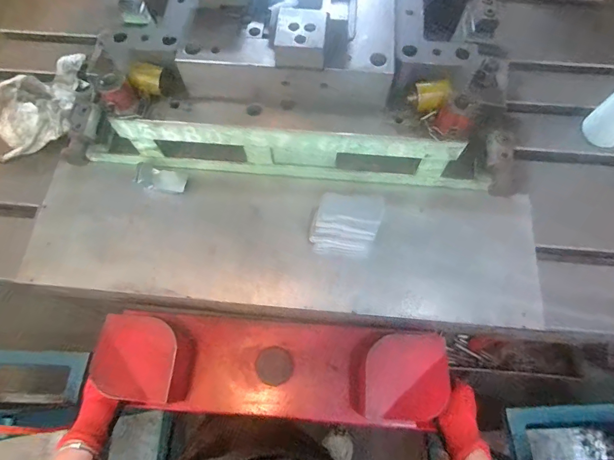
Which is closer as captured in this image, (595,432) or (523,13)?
(523,13)

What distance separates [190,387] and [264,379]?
0.389 ft

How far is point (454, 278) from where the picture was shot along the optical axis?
0.57 m

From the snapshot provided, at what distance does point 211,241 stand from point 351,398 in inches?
13.44

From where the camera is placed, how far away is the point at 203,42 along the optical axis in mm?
505

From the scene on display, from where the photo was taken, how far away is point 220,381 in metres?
0.61

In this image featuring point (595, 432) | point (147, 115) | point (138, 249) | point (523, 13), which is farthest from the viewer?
point (595, 432)

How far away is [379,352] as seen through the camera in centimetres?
57.0

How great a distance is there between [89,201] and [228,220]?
8.82 inches

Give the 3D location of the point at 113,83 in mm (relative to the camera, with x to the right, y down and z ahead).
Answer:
(-253, -191, 495)

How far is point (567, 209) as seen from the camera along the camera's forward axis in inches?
25.52

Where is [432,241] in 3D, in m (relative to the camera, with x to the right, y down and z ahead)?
(0.197, 0.018, 0.591)

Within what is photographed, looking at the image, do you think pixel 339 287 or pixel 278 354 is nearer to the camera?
pixel 339 287

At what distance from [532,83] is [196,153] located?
0.65m

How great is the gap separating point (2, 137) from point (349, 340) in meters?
0.69

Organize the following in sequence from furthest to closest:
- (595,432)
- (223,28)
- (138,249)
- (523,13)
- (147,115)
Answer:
(595,432) > (523,13) > (138,249) > (147,115) > (223,28)

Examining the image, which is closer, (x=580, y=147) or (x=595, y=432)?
(x=580, y=147)

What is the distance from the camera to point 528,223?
1.968 ft

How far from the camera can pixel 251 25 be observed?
0.50m

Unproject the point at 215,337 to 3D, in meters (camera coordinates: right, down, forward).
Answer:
(-0.155, 0.182, 0.639)

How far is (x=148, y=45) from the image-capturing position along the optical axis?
1.727ft

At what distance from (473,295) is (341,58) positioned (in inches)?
15.22

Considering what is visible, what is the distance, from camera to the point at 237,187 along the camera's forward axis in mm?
622
